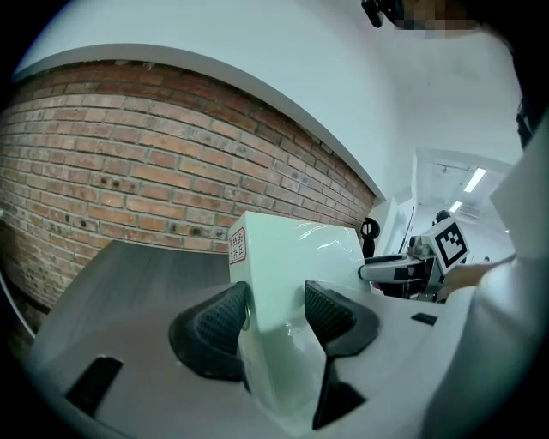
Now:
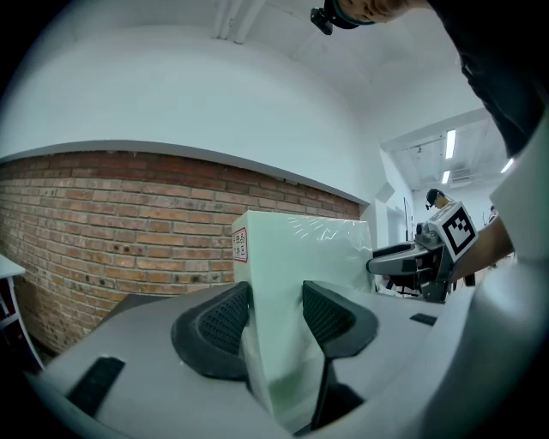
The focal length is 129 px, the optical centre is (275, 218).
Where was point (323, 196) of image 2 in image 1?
[350, 176]
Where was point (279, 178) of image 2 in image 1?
[316, 139]
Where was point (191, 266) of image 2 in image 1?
[194, 215]
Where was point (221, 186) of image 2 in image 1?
[251, 126]
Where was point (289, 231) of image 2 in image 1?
moved
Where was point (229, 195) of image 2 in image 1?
[257, 141]
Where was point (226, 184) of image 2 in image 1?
[257, 126]
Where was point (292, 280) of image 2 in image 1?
moved
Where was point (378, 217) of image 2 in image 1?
[389, 216]
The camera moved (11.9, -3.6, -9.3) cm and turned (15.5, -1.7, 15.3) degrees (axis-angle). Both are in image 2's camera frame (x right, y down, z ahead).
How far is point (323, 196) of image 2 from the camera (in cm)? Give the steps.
Same point in image 1: (350, 176)
Lens distortion: too large to triangulate
Estimated depth ≈ 102.8 cm
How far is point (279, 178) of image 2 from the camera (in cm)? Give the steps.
Same point in image 1: (316, 139)
Lens distortion: too large to triangulate
Estimated depth ≈ 82.4 cm
